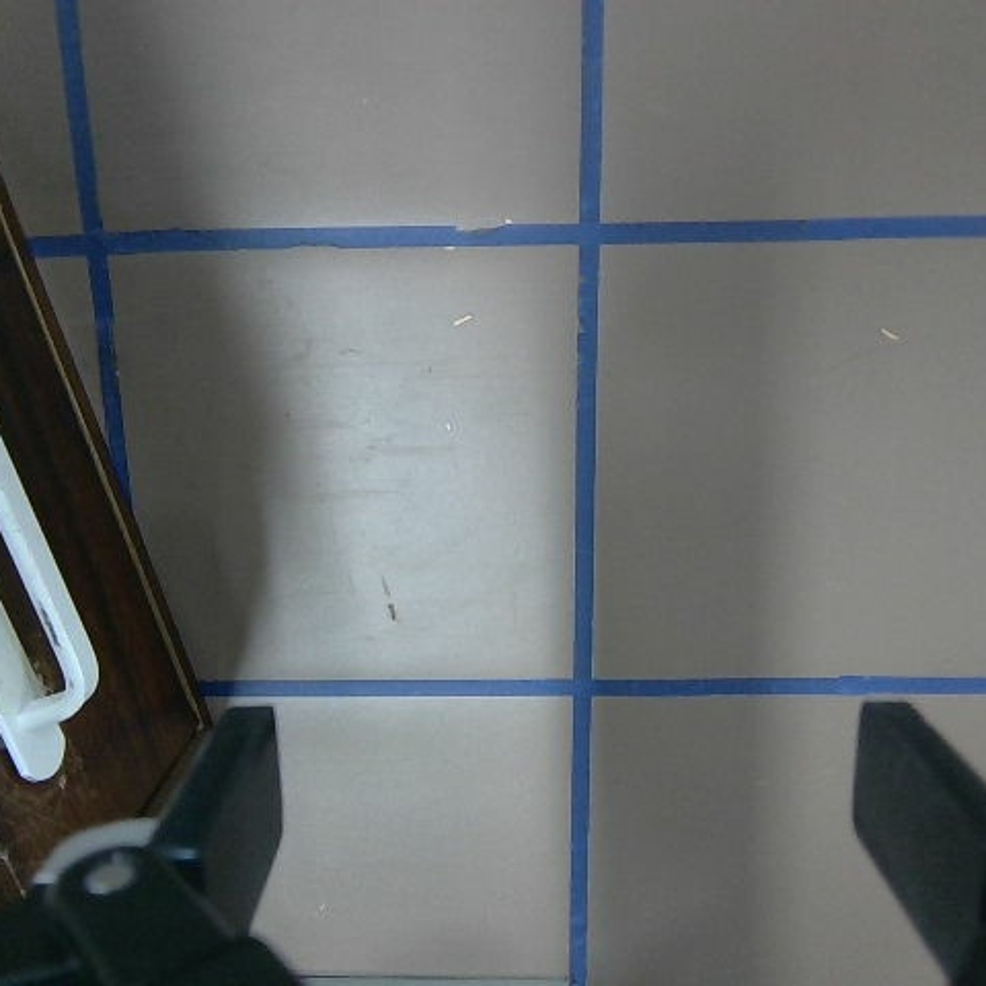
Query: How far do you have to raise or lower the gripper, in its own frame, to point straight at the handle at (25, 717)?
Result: 3.2 in down
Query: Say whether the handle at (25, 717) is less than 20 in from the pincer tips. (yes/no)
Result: Yes
